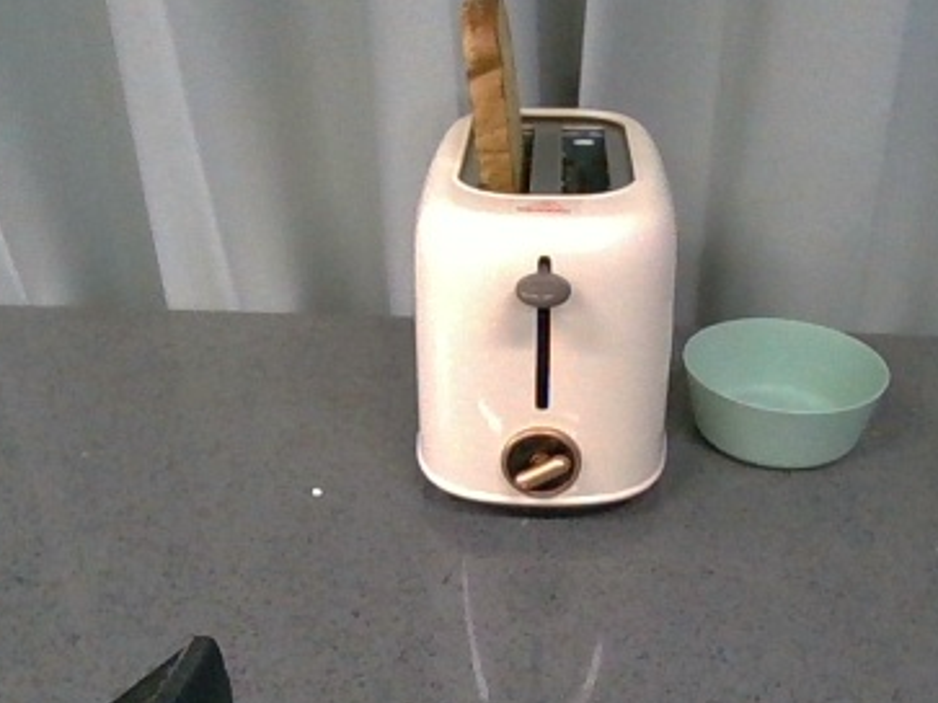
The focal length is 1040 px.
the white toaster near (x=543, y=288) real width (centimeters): 12
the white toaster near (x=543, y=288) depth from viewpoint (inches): 18
